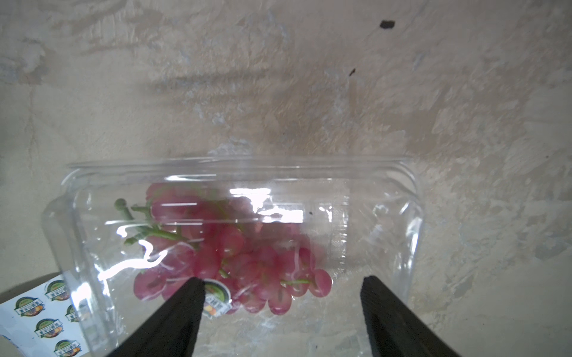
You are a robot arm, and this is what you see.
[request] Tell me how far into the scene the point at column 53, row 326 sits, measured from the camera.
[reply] Approx. 191 millimeters.
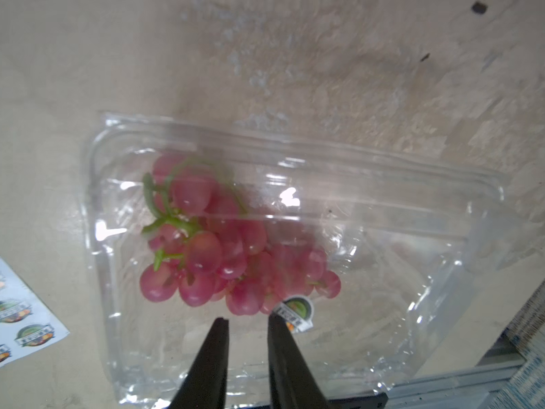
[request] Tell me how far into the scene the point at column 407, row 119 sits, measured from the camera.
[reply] Approx. 154 millimeters.
